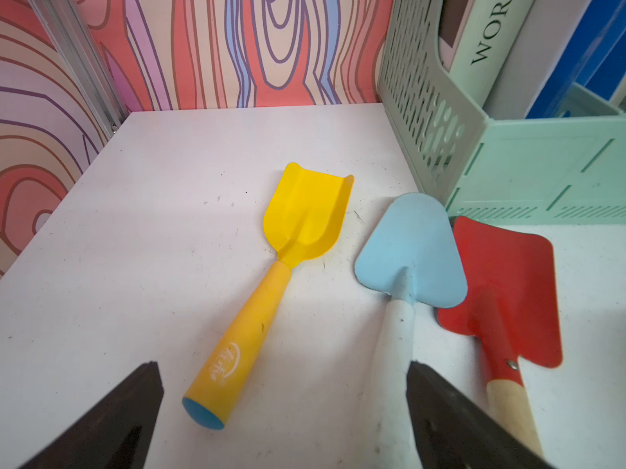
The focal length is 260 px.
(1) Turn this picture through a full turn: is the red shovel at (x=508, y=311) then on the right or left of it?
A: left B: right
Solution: B
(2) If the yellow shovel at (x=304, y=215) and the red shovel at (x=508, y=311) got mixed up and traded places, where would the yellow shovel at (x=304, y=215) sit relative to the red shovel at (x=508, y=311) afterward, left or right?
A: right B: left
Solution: A
